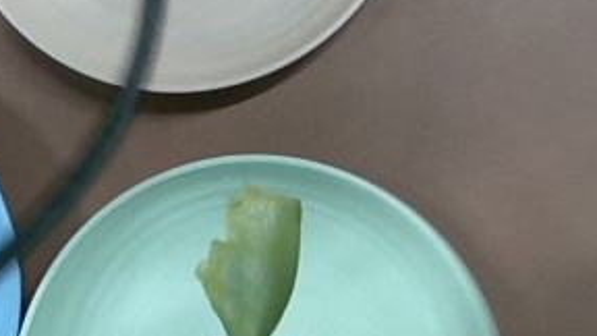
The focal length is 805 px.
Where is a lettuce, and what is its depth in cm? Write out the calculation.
Location: (260, 272)
Edge pixels: (200, 261), (286, 301)
Apparent size = √((286 - 200)² + (301 - 261)²) = 95 px
Real size ≈ 1.9 cm
Distance = focal length · real size / apparent size = 805 · 1.9 / 95 = 16.1 cm
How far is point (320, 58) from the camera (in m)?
0.348
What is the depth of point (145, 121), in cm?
34.7
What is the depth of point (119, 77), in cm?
32.9
